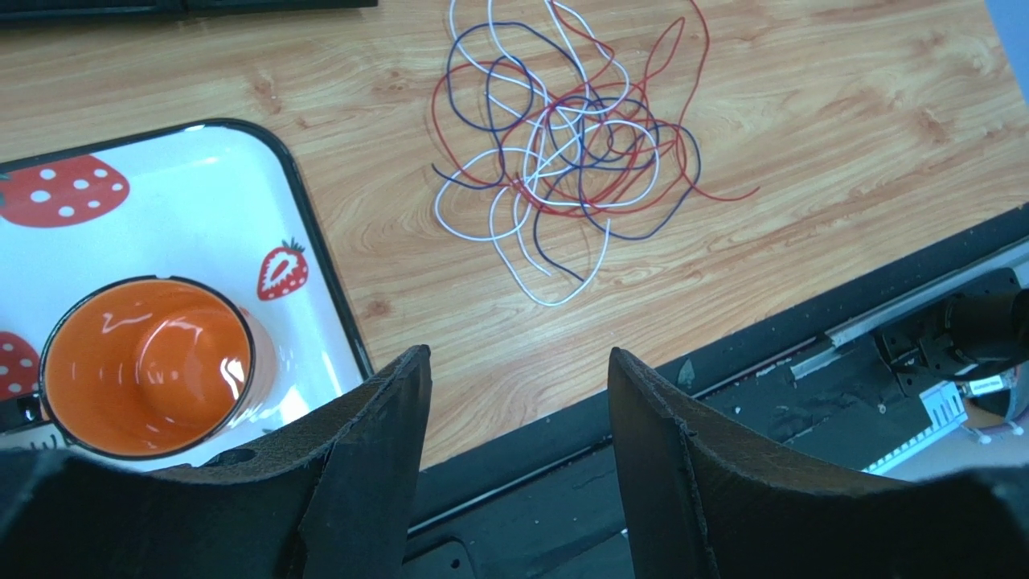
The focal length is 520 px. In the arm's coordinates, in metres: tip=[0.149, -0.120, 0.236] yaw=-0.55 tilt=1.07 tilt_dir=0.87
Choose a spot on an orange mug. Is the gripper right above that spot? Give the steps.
Orange mug: at (139, 362)
Going straight down, the gripper lands at: (434, 373)
Error right in the image ≈ -0.175 m
Error up in the image ≈ 0.003 m
Image right, in the arm's axes = (cos(yaw), sin(yaw)) = (cos(-0.55), sin(-0.55)) = (0.853, -0.523)
Image up, in the arm's axes = (-sin(yaw), cos(yaw)) = (0.523, 0.853)
Move = error right × image right + error up × image up = -0.175 × (0.853, -0.523) + 0.003 × (0.523, 0.853) = (-0.148, 0.094) m
New position = tip + move = (0.149, -0.120) + (-0.148, 0.094) = (0.001, -0.026) m
Distance to move = √((-0.148)² + 0.094²) = 0.175 m
Lined up (within 0.02 m)? 0.175 ≥ 0.02, so no
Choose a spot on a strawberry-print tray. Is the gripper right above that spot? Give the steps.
Strawberry-print tray: at (182, 205)
Going straight down, the gripper lands at: (434, 373)
Error right in the image ≈ -0.167 m
Error up in the image ≈ 0.104 m
Image right, in the arm's axes = (cos(yaw), sin(yaw)) = (cos(-0.55), sin(-0.55)) = (0.853, -0.523)
Image up, in the arm's axes = (-sin(yaw), cos(yaw)) = (0.523, 0.853)
Move = error right × image right + error up × image up = -0.167 × (0.853, -0.523) + 0.104 × (0.523, 0.853) = (-0.088, 0.176) m
New position = tip + move = (0.149, -0.120) + (-0.088, 0.176) = (0.061, 0.056) m
Distance to move = √((-0.088)² + 0.176²) = 0.197 m
Lined up (within 0.02 m)? 0.197 ≥ 0.02, so no
